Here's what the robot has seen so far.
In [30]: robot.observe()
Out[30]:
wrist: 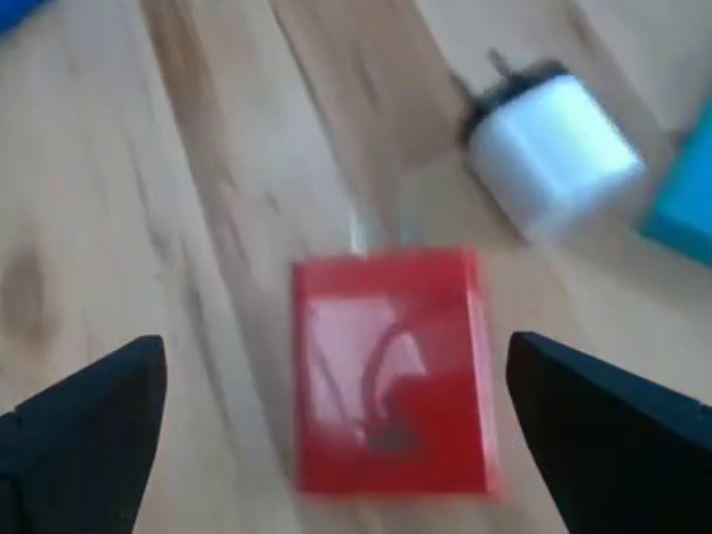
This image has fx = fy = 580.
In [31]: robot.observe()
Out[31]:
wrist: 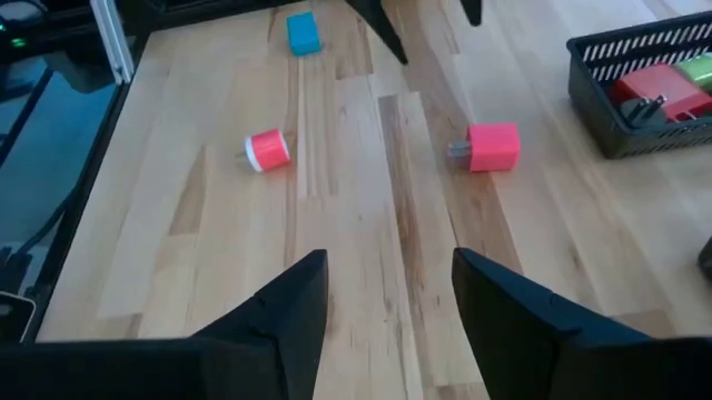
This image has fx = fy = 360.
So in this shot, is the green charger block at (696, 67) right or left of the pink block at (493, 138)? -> Right
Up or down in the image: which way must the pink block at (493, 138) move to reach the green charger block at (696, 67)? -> Up
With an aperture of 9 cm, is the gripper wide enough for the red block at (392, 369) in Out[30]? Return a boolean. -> True
